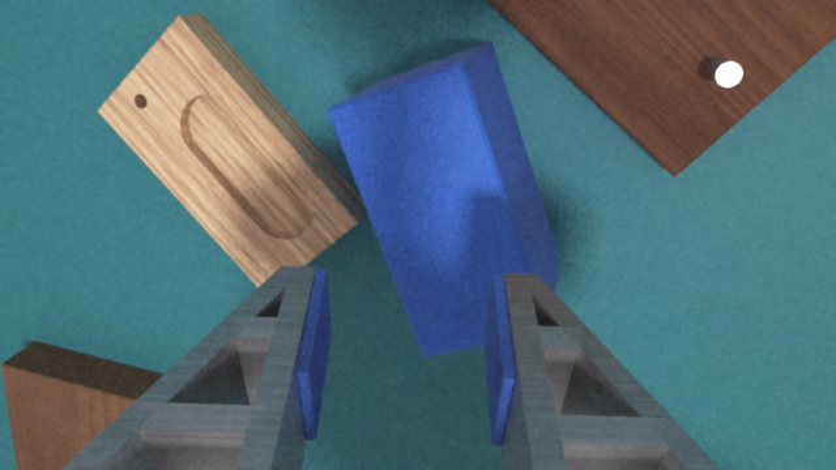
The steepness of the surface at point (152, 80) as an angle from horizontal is 0 degrees.
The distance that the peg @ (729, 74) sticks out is 1.0 cm.
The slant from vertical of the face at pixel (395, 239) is 90 degrees.
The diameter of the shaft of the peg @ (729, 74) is 0.5 cm.
